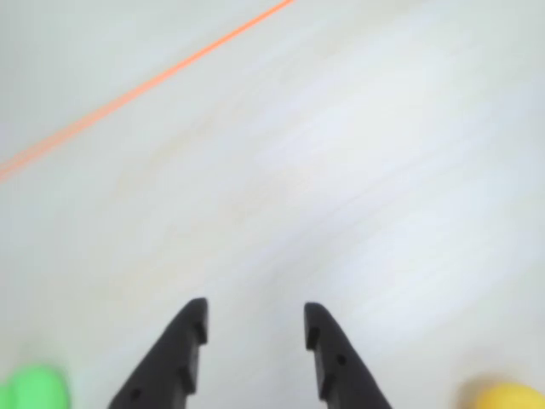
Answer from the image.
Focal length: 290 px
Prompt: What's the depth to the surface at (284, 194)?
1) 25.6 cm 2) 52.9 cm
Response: 1

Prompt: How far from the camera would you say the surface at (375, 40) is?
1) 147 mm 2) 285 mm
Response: 2

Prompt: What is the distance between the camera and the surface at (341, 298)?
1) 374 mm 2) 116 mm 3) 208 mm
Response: 3

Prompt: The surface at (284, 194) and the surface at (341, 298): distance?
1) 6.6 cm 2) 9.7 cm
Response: 2

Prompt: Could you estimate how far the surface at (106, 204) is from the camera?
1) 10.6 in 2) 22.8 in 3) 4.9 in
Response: 1

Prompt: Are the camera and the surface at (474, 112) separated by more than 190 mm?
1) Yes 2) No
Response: 1

